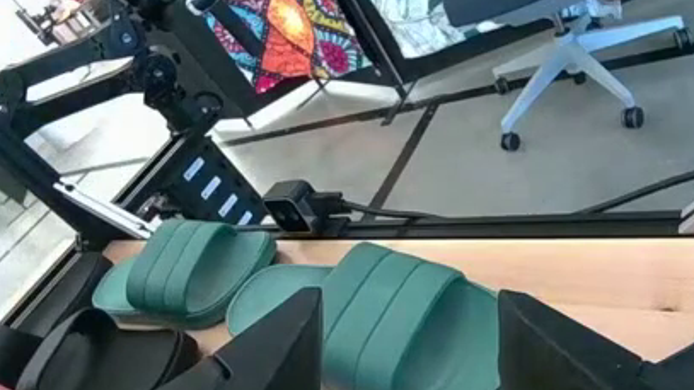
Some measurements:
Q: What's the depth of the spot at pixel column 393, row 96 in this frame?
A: 278.6 cm
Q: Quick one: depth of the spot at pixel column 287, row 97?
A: 347.8 cm
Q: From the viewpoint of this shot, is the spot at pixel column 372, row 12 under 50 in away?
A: nope
